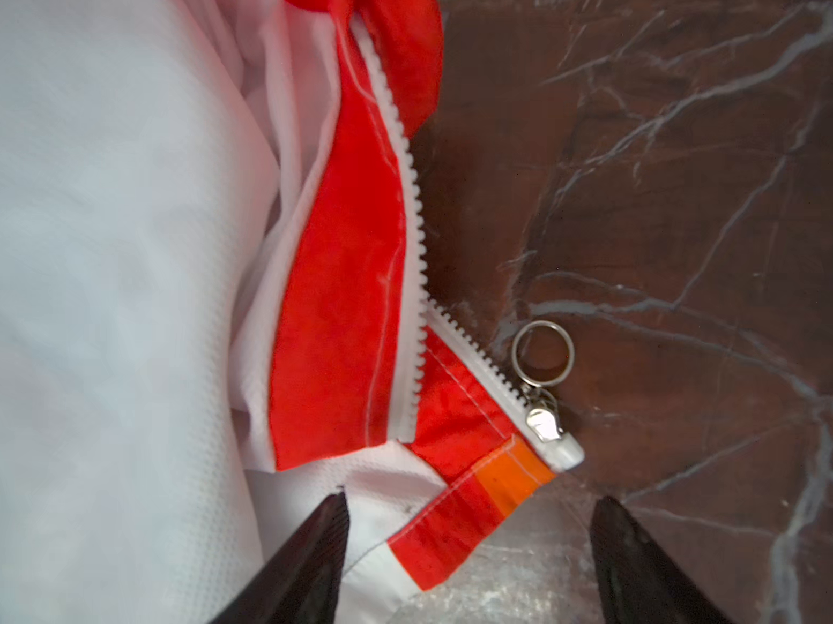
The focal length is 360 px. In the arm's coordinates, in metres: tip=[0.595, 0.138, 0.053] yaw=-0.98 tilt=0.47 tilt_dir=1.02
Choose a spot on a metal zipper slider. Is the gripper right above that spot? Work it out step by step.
Metal zipper slider: at (544, 417)
Going straight down, the gripper lands at: (475, 472)
Error right in the picture ≈ 0.022 m
Error up in the picture ≈ 0.018 m
Picture right, in the arm's axes = (cos(yaw), sin(yaw)) = (cos(-0.98), sin(-0.98)) = (0.557, -0.830)
Picture up, in the arm's axes = (-sin(yaw), cos(yaw)) = (0.830, 0.557)
Move = error right * picture right + error up * picture up = 0.022 * (0.557, -0.830) + 0.018 * (0.830, 0.557) = (0.027, -0.008) m
New position = tip + move = (0.595, 0.138) + (0.027, -0.008) = (0.622, 0.130) m
Distance to move = sqrt(0.027^2 + (-0.008)^2) = 0.028 m
Lined up (within 0.02 m)? 0.028 >= 0.02, so no
